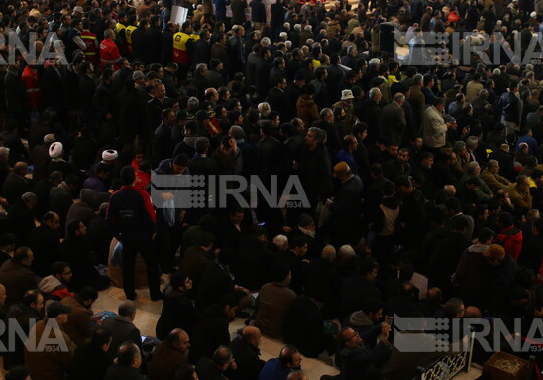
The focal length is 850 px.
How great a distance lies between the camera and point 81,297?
6034mm

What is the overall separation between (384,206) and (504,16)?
9.89m

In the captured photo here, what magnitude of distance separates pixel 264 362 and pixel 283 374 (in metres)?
0.50

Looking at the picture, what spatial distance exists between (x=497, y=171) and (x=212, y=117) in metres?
2.74

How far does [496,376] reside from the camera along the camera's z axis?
5694mm

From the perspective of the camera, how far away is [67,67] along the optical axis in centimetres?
934

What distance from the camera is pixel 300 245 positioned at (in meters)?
6.57

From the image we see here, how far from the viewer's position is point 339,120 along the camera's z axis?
27.3 ft

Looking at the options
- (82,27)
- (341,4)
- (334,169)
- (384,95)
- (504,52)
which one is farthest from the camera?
(341,4)

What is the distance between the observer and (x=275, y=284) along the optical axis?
6266mm

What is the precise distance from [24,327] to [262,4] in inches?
390

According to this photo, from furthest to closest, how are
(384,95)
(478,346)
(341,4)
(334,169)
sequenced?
(341,4) → (384,95) → (334,169) → (478,346)

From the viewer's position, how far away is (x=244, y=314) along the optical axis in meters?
6.77

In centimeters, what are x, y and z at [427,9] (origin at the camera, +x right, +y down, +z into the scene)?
(285, -330, 1538)

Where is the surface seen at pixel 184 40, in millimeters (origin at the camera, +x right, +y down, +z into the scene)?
(-1096, -1896, 10789)

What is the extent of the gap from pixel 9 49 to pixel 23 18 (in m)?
1.86

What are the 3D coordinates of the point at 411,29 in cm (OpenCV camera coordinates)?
(239, -274, 1437)

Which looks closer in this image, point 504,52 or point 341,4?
point 504,52

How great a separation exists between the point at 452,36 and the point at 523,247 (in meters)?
7.58

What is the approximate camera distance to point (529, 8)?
16.8 m

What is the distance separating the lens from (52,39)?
32.1ft

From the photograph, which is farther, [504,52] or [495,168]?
[504,52]

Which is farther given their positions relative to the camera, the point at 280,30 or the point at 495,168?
the point at 280,30
